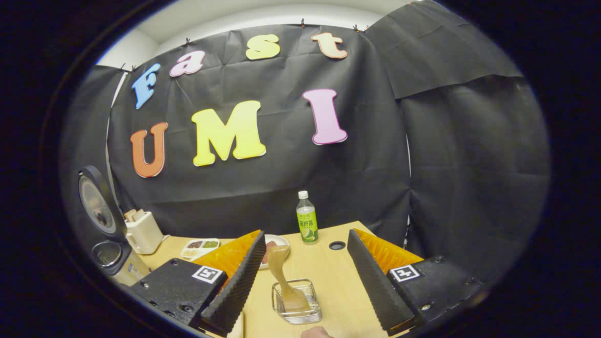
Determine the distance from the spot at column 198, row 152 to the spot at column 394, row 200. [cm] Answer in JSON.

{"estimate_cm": 107.9}

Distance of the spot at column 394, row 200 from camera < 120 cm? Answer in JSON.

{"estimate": true}

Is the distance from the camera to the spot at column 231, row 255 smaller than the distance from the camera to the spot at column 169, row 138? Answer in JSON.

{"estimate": true}

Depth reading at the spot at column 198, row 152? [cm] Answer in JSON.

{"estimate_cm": 69.6}

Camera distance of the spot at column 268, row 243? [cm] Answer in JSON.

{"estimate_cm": 53.0}

